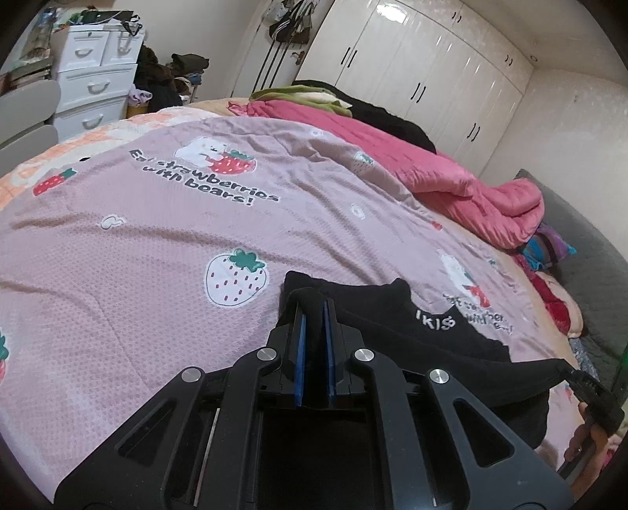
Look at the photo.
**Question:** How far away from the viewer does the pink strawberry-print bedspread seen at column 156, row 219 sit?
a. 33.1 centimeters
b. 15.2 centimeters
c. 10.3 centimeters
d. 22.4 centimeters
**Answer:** d.

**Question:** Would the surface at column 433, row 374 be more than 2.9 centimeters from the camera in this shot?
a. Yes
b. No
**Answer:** a.

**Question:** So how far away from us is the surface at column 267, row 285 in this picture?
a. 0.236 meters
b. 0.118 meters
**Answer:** a.

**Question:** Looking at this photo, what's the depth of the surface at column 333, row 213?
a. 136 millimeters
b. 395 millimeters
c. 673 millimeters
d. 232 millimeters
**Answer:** b.

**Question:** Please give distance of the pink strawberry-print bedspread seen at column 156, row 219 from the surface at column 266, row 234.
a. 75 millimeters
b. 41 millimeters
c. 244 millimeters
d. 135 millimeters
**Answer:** d.

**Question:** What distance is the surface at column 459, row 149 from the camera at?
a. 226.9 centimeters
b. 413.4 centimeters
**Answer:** a.

